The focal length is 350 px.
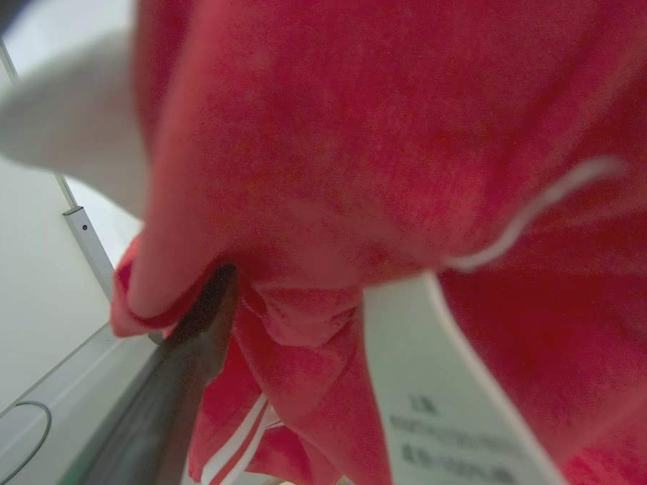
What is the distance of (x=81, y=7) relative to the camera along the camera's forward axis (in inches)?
23.81

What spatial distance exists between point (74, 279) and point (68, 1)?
57.4 centimetres

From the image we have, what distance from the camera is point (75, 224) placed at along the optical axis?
2.545 feet

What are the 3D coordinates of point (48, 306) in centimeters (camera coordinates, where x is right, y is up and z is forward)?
(-60.7, -14.3, 75.0)

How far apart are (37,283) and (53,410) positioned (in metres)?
0.293

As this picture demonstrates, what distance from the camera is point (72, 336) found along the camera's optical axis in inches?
31.58

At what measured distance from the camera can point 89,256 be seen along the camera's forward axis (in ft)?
2.672

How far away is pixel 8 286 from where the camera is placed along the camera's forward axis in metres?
0.679

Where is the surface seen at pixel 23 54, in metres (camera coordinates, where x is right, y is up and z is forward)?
(-0.599, 0.376, 0.659)

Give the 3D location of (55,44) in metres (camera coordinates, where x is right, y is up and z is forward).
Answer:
(-0.514, 0.381, 0.640)

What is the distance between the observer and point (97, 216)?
88.8 cm

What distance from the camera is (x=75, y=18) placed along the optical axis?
0.618 m

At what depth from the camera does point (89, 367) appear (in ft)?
2.808

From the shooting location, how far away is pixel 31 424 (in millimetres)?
726
